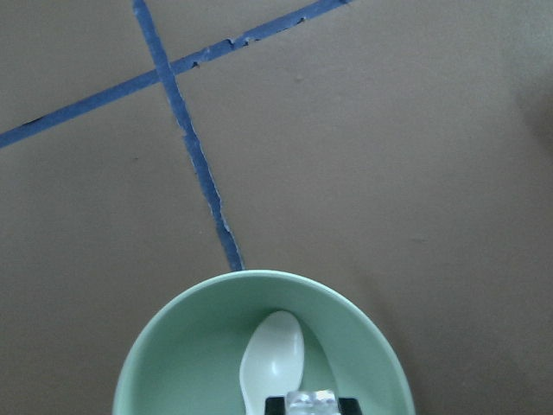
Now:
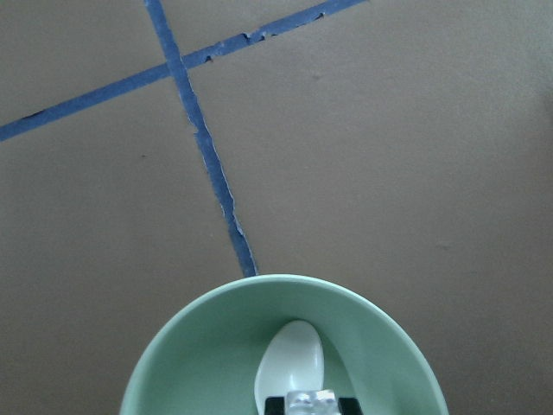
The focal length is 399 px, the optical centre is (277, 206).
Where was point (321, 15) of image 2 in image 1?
[302, 20]
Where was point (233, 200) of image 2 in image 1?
[220, 199]
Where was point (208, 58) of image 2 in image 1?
[195, 64]
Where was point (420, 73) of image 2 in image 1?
[397, 73]
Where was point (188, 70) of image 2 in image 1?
[176, 76]
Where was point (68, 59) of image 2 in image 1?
[63, 67]
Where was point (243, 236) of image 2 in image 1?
[229, 233]
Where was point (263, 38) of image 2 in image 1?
[246, 43]
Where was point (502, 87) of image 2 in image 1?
[476, 86]
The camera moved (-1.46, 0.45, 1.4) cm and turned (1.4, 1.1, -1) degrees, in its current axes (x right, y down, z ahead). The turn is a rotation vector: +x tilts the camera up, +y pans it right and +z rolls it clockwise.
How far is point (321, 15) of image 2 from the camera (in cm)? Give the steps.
Same point in image 1: (302, 20)
Lens distortion: small
With the camera's turn undone = (302, 20) rotated by (-1.4, -1.1, 1) degrees = (297, 32)
Disparity in x = 297 - 321 = -24 px
Pixels from centre = 297 - 277 = 20 px
Depth = (focal length · move right - pixels from centre · move ahead) / disparity = (399 · (-1.46) - 20 · 1.4) / (-24) = (-582.54 - 28) / (-24) = -610.54 / (-24) = 25.4 cm
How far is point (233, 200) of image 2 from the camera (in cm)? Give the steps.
Same point in image 1: (220, 199)
Lens distortion: small
With the camera's turn undone = (220, 199) rotated by (-1.4, -1.1, 1) degrees = (212, 208)
Disparity in x = 212 - 233 = -21 px
Pixels from centre = 212 - 277 = -65 px
Depth = (focal length · move right - pixels from centre · move ahead) / disparity = (399 · (-1.46) - (-65) · 1.4) / (-21) = (-582.54 - (-91)) / (-21) = -491.54 / (-21) = 23.4 cm
